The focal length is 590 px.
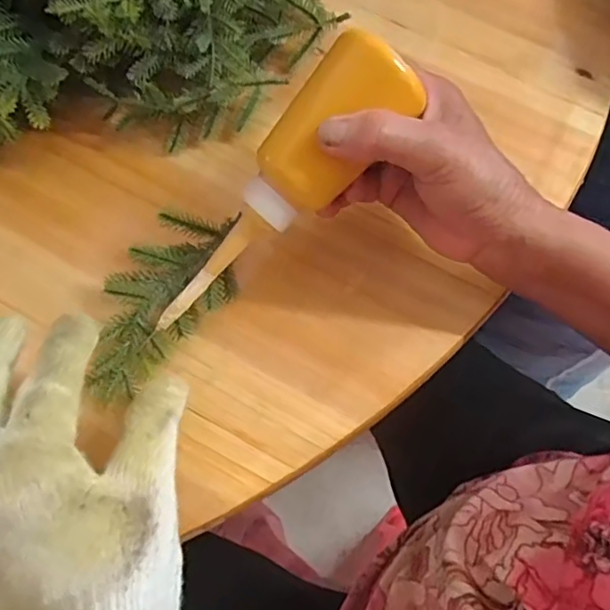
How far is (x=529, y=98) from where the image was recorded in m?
0.426

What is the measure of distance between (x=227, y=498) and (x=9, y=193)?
222mm

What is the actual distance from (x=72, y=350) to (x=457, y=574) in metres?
0.211

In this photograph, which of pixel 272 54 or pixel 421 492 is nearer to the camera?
pixel 272 54

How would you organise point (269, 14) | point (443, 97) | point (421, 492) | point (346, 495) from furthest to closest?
point (346, 495) > point (421, 492) > point (269, 14) > point (443, 97)

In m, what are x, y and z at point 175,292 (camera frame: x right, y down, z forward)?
(-0.070, -0.007, 0.323)

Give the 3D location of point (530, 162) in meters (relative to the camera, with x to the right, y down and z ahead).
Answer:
(0.154, -0.097, 0.401)

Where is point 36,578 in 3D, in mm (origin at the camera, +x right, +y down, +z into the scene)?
(-99, 100, 221)

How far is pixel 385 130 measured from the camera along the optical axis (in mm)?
268

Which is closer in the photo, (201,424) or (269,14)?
(201,424)

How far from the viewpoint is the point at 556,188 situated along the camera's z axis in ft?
1.298

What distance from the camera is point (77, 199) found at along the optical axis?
1.190 ft

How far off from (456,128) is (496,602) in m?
0.228

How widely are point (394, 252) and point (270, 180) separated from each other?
0.103m

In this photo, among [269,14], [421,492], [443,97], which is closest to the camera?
[443,97]

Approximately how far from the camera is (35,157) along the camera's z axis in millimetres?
370

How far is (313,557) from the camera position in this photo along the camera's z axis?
97.0cm

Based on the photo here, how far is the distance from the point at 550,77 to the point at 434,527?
329 mm

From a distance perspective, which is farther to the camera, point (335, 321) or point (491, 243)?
point (335, 321)

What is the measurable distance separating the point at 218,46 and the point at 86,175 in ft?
0.377

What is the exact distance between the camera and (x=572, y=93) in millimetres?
430

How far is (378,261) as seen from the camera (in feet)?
1.171

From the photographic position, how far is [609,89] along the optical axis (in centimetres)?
43.6
